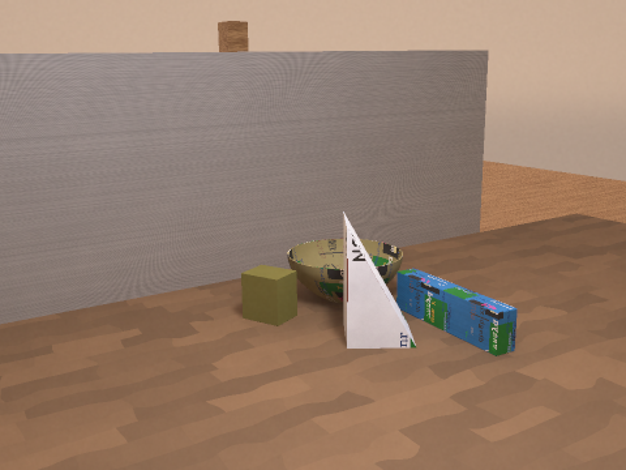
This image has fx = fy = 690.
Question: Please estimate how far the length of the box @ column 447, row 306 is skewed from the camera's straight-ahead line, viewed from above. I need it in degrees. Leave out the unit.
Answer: 30

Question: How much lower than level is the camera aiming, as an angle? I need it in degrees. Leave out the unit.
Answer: 14

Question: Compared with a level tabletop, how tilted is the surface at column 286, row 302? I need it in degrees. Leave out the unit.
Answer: 90

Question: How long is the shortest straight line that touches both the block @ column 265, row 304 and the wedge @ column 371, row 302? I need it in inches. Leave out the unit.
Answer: 2.1

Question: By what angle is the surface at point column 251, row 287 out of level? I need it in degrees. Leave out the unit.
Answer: 90

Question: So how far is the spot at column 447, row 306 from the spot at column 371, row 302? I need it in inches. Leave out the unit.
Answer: 3.5

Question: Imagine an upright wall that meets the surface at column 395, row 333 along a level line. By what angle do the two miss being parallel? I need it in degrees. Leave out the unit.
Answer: 0

